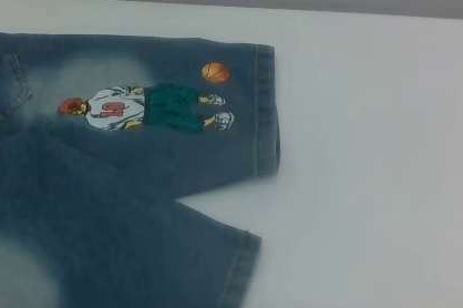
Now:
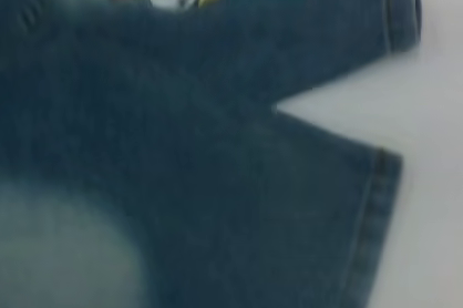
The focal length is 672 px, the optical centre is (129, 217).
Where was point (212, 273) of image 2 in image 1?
[114, 305]
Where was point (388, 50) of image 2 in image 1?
[255, 175]
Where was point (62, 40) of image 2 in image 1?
[17, 137]
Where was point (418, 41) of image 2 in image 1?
[276, 172]
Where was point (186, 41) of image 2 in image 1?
[113, 150]
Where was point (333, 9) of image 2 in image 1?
[220, 144]
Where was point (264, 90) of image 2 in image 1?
[167, 187]
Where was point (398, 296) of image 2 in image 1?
out of view
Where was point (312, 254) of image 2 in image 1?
[193, 297]
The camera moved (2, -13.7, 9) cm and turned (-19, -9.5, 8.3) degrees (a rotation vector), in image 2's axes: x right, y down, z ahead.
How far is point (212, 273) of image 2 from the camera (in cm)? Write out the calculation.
In image 1: (114, 305)
Lens distortion: small
Without the rotation = (114, 305) rotated by (19, 9.5, -8.3) degrees = (224, 73)
Shift in y = 73 - 273 = -200 px
Pixels from centre = 73 - 217 = -144 px
Depth = (focal length × move down - pixels from centre × move ahead) / shift = (672 × (-13.7) - (-144) × 9) / (-200) = (-9206.4 - (-1296)) / (-200) = -7910.4 / (-200) = 39.6 cm
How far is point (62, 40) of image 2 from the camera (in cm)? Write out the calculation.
In image 1: (17, 137)
Lens distortion: small
Without the rotation = (17, 137) rotated by (19, 9.5, -8.3) degrees = (96, -93)
Shift in y = -93 - 40 = -133 px
Pixels from centre = -93 - 217 = -310 px
Depth = (focal length × move down - pixels from centre × move ahead) / shift = (672 × (-13.7) - (-310) × 9) / (-133) = (-9206.4 - (-2790)) / (-133) = -6416.4 / (-133) = 48.2 cm
